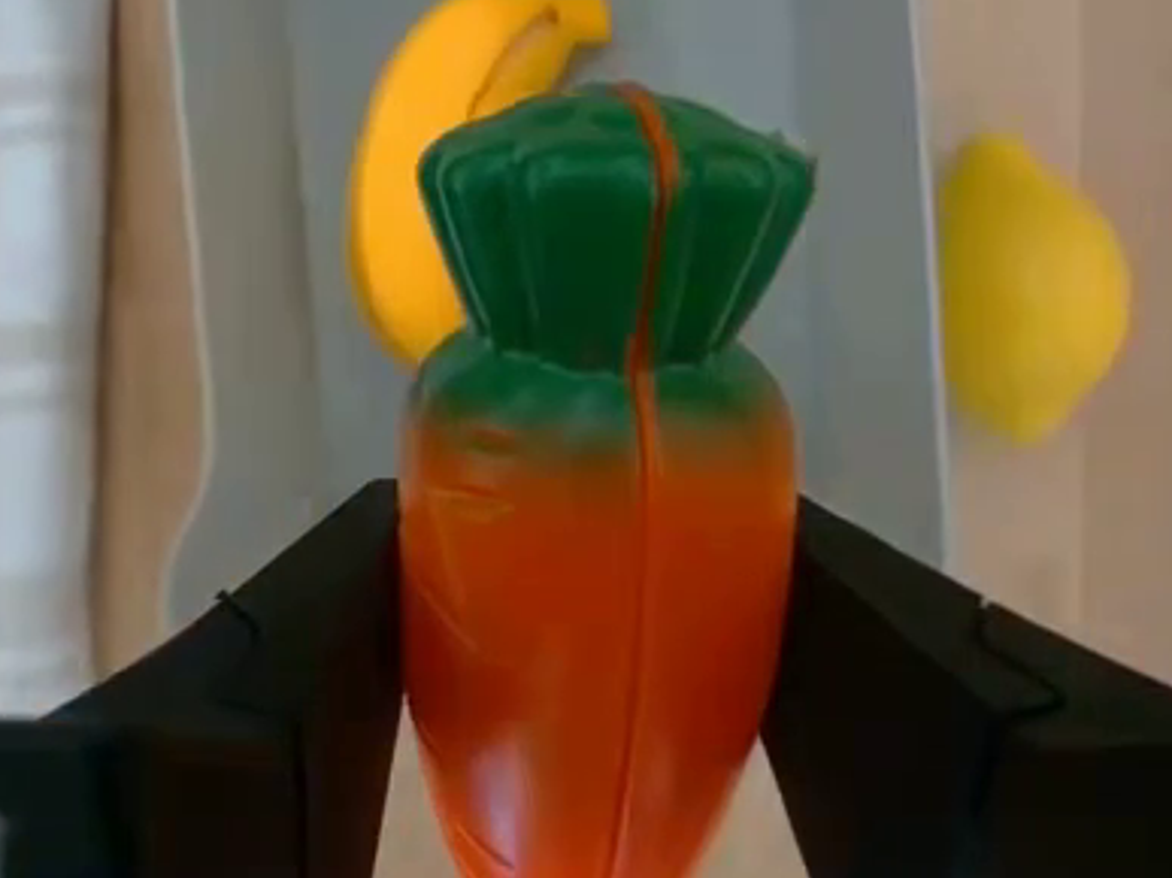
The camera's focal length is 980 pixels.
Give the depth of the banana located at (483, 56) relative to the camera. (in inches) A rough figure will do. Around 8 inches.
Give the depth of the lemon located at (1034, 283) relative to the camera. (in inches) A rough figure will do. Around 7 inches.
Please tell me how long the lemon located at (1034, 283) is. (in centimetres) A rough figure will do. Around 6 centimetres long.
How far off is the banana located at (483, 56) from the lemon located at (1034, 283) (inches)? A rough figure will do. Approximately 5 inches.
